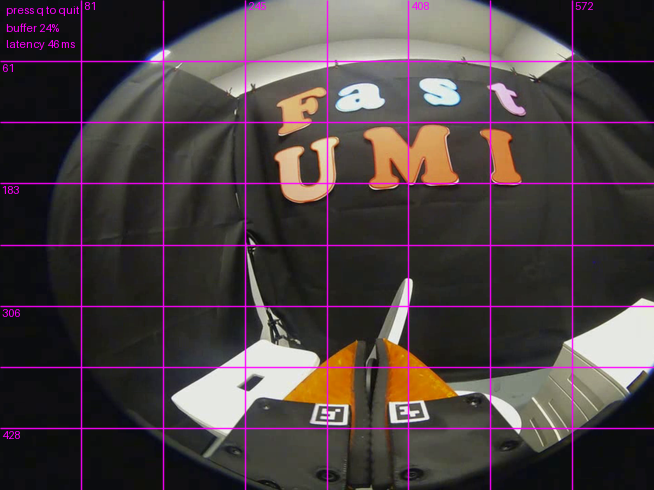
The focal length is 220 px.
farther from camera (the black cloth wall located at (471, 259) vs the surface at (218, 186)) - The surface at (218, 186).
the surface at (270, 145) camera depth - 112.5 centimeters.
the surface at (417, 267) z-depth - 92.8 centimeters.
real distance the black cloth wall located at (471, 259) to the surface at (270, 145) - 124.0 centimeters.
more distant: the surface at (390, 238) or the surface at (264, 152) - The surface at (264, 152).
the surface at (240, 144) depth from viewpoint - 117.2 centimeters.
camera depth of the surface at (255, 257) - 121.7 centimeters.
